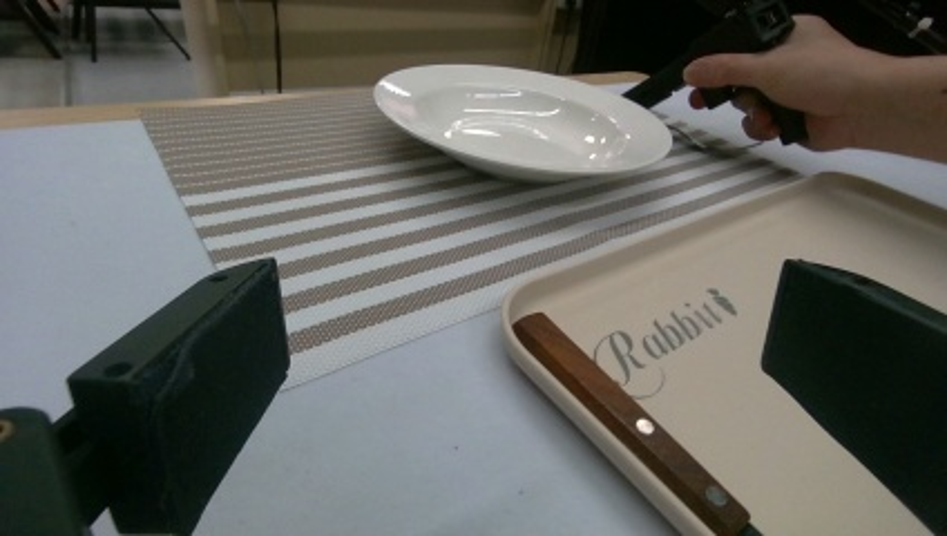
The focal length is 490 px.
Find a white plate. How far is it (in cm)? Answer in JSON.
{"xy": [525, 112], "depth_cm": 41.2}
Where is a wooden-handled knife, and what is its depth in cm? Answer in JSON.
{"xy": [626, 418], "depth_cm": 16.0}
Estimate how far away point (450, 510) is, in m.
0.14
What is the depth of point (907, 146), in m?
0.34
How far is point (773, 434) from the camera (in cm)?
17.9
